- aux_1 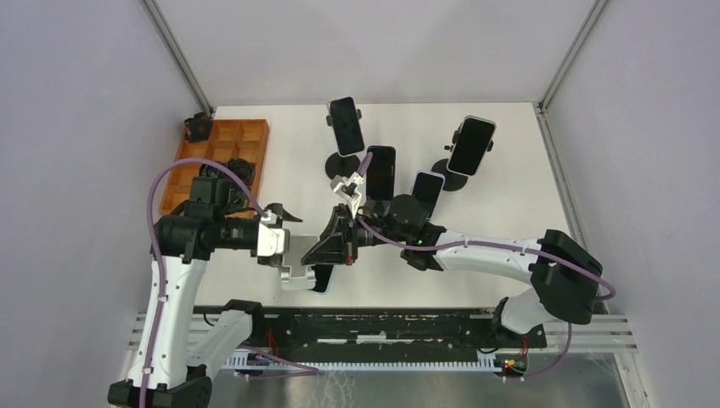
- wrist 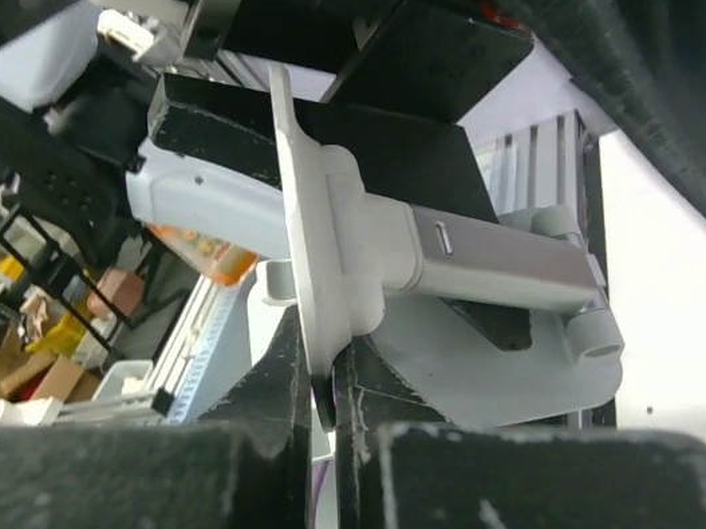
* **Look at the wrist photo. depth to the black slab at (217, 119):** 0.153 m
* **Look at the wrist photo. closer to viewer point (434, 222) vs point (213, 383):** point (434, 222)
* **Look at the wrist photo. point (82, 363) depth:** 2.730 m
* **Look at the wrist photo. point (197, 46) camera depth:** 0.156 m
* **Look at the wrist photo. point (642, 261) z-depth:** 0.454 m
